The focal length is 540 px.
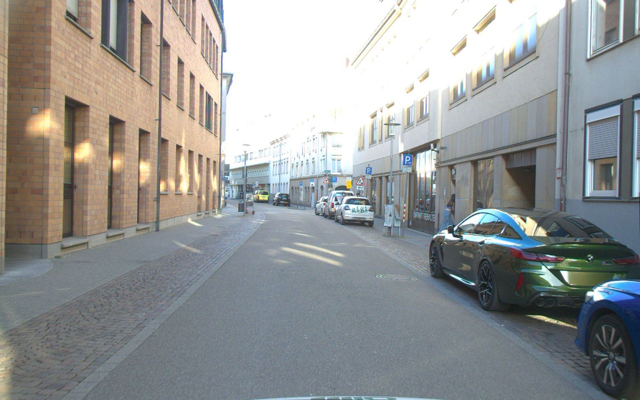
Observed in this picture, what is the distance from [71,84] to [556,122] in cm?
1117

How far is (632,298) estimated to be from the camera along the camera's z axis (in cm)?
429

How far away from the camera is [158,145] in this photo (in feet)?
67.5

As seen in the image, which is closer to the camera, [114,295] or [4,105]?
[114,295]

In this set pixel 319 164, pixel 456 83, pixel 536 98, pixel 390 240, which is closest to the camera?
pixel 536 98

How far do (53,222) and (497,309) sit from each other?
9176mm

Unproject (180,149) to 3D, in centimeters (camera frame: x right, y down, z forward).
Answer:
(-688, -213, 2553)

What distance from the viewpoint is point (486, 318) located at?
679 centimetres

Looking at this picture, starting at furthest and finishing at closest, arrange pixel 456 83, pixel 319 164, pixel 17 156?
pixel 319 164, pixel 456 83, pixel 17 156

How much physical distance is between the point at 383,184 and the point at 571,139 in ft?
79.7

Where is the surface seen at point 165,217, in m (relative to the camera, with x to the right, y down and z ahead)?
(-6.54, 0.82, 22.05)

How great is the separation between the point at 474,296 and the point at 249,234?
41.4ft

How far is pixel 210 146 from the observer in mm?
34460

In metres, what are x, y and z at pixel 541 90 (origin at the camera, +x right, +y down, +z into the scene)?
(5.31, -2.50, 13.23)

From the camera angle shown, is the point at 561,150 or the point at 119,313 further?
the point at 561,150

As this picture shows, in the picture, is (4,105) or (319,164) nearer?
(4,105)

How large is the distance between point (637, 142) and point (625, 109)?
71 centimetres

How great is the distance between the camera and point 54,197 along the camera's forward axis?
37.8 ft

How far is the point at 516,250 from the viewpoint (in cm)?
707

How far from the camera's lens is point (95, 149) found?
1388cm

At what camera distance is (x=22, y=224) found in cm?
1128

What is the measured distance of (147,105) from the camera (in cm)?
1892

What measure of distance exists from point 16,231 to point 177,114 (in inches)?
526
